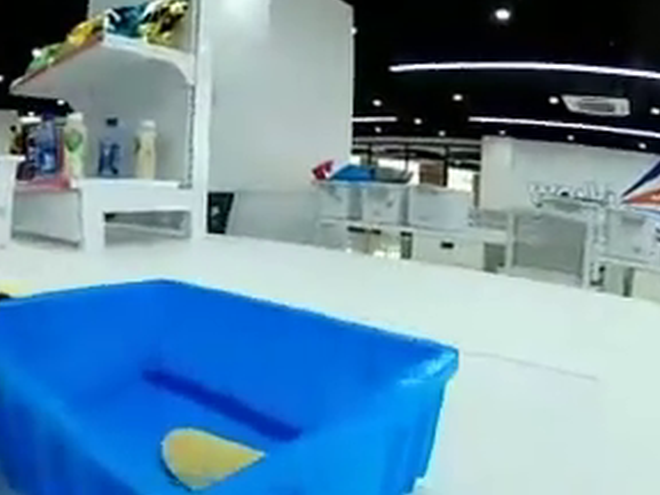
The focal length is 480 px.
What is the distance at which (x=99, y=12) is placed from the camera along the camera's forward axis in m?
1.526

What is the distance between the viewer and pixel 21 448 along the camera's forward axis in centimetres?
14.8

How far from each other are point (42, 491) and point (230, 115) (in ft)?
9.594

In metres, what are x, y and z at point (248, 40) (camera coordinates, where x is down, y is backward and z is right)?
(-1.339, -2.867, -0.469)

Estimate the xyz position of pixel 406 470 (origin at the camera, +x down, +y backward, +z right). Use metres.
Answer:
(0.098, -0.198, 0.037)

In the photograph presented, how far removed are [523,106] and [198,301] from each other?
20.398 ft

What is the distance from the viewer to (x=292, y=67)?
10.006 feet

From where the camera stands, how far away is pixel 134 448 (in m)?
0.225

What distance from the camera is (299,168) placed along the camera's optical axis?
10.256 feet

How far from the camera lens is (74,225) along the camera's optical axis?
103.8 cm

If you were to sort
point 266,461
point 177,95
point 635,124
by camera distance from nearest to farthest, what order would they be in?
point 266,461 → point 177,95 → point 635,124

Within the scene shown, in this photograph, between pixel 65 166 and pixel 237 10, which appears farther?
pixel 237 10

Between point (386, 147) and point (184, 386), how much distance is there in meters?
5.587

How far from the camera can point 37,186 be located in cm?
106.9

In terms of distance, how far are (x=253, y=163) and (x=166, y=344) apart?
2589 mm

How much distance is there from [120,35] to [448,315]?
41.95 inches

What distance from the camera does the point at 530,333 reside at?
0.557 meters

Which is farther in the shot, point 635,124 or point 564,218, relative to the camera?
point 635,124

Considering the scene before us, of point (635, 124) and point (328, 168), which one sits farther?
point (635, 124)

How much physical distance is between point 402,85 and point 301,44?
262.7 centimetres

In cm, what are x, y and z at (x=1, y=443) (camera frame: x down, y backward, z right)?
(8.8, -17.0, -14.8)

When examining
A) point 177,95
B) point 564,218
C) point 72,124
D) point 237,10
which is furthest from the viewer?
point 237,10

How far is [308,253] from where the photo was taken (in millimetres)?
1135
